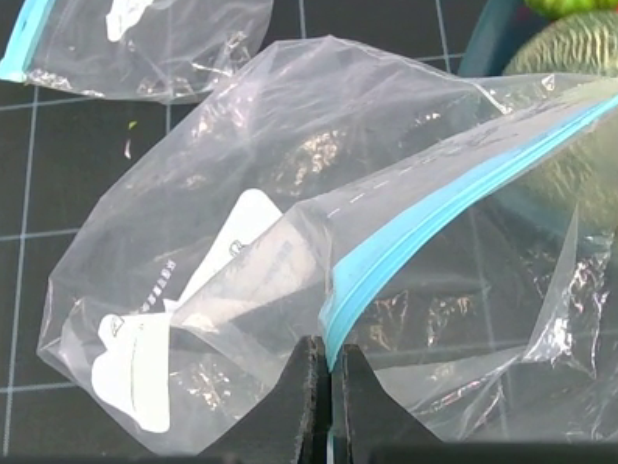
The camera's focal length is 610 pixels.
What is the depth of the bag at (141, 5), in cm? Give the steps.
Actual size ≈ 17.7 cm
Edge pixels: (24, 5), (271, 5)
Size in the image = 271 - 24 = 247 px
Depth = focal length · actual size / size in the image = 610 · 17.7 / 247 = 43.7 cm
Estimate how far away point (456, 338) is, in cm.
21.6
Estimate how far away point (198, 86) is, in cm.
42.9
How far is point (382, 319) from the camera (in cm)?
22.1
